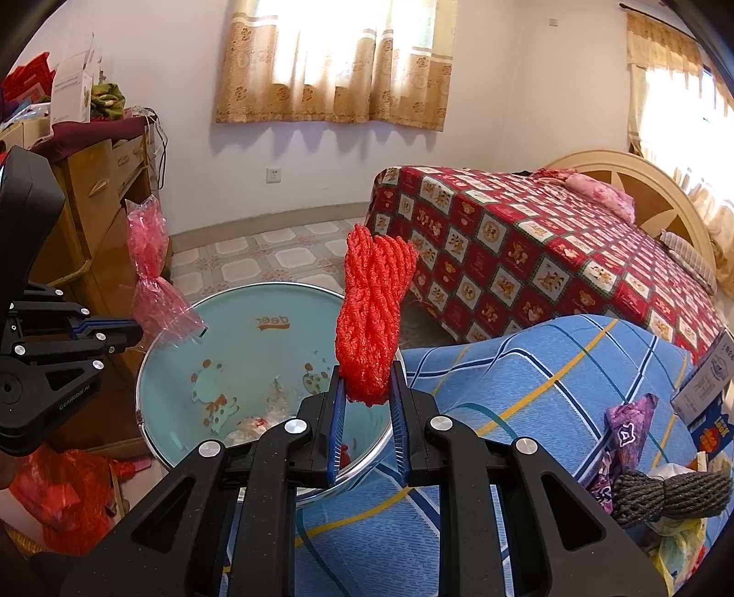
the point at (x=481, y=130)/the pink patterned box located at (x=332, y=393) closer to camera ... Pink patterned box not visible.
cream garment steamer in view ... No.
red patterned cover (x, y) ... (x=528, y=248)
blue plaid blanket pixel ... (x=528, y=381)
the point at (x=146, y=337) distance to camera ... 6.5 inches.
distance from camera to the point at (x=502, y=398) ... 7.3 inches.
